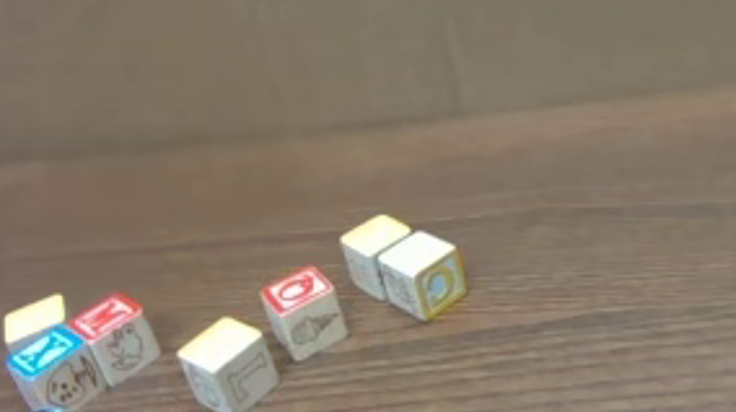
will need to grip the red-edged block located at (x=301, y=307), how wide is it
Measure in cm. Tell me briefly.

Approximately 3.4 cm.

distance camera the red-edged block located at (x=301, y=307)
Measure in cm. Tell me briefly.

The red-edged block located at (x=301, y=307) sits about 41.4 cm away.

